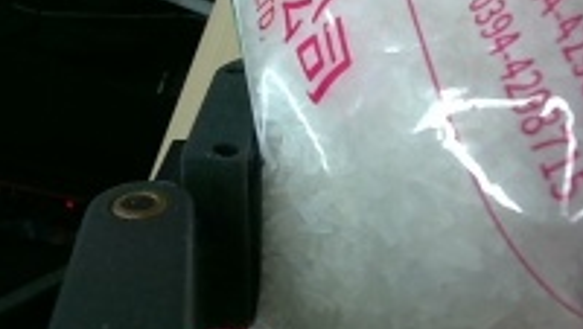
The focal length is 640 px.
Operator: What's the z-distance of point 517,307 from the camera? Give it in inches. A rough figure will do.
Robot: 3 in.
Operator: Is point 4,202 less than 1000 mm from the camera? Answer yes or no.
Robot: No.
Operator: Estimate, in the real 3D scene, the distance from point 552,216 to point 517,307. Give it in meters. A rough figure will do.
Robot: 0.01 m.
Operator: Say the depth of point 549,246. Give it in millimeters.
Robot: 67 mm.
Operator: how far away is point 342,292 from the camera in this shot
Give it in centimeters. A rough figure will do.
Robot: 8 cm.
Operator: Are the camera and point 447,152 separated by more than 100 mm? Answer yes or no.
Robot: No.
